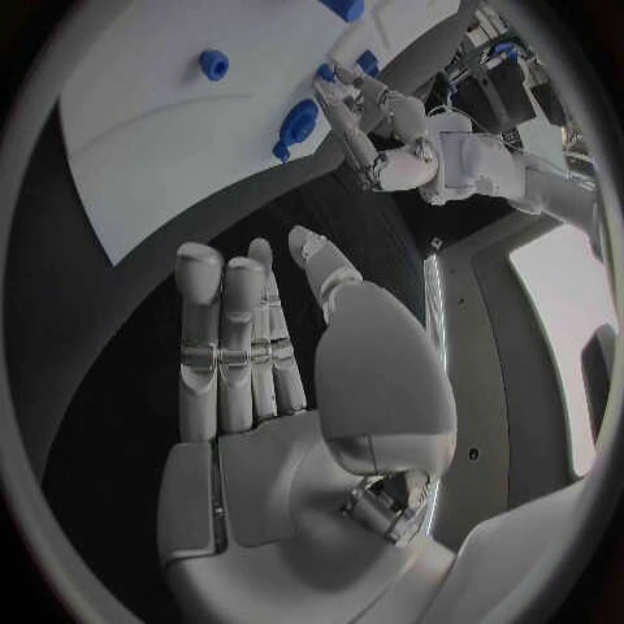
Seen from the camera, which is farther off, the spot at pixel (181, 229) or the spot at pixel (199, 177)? the spot at pixel (181, 229)
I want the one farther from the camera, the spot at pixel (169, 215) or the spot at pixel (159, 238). the spot at pixel (159, 238)
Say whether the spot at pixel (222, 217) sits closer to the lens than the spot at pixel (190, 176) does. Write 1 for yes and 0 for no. 0
